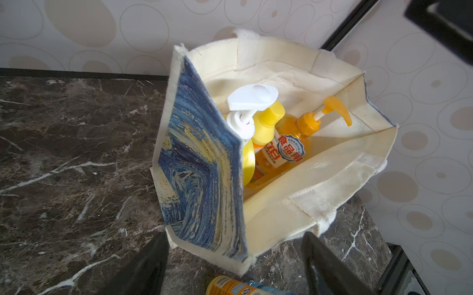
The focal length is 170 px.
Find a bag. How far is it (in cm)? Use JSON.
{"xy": [224, 229], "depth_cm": 11.8}
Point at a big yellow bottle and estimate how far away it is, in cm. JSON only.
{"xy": [288, 151], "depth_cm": 29.5}
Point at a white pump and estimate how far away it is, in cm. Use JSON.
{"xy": [253, 97], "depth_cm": 13.6}
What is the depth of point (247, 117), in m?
0.161
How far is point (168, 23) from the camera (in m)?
0.394
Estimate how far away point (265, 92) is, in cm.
14.6
